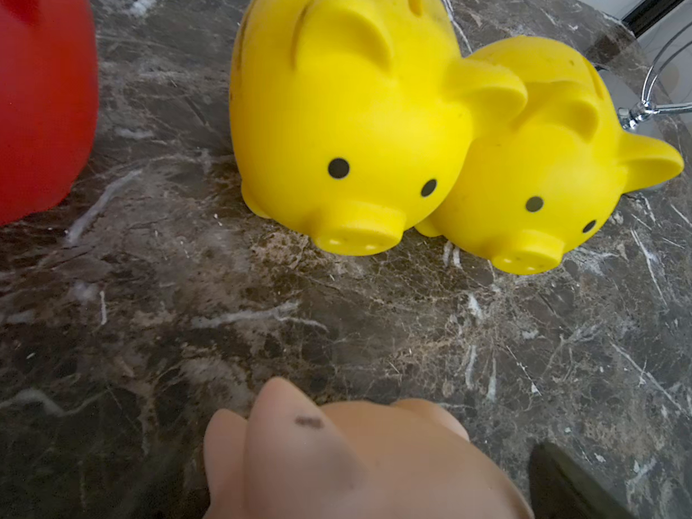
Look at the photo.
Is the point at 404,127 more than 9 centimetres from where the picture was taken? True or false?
true
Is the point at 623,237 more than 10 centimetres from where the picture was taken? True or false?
true
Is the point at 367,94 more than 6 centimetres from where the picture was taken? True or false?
true
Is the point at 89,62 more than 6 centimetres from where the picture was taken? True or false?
true
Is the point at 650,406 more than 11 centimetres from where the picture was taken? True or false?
true
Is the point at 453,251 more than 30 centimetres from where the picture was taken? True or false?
false
